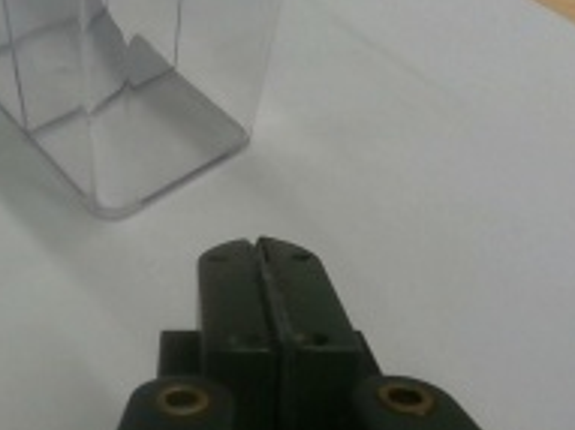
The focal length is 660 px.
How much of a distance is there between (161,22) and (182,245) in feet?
0.20

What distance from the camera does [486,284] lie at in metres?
0.19

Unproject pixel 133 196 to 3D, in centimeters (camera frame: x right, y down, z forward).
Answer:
(-4.5, -0.5, 18.8)

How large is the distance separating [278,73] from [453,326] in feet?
0.36

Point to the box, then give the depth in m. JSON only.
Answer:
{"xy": [85, 34], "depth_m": 0.142}

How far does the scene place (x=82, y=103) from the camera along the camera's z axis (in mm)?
157

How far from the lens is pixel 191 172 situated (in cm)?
20.0

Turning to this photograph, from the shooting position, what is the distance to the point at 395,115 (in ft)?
0.77

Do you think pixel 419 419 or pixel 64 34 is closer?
pixel 419 419

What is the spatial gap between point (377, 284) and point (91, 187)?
0.277 ft

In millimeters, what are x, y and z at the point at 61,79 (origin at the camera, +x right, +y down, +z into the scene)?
(-57, -34, 160)

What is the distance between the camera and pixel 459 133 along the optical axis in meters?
0.23

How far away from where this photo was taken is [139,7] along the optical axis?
0.466 ft

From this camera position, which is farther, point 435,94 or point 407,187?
point 435,94

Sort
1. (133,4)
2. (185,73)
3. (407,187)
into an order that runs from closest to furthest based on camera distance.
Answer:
(133,4), (185,73), (407,187)

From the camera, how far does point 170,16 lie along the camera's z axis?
0.15m

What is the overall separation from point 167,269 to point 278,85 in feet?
0.29

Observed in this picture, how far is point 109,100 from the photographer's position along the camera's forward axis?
158 mm
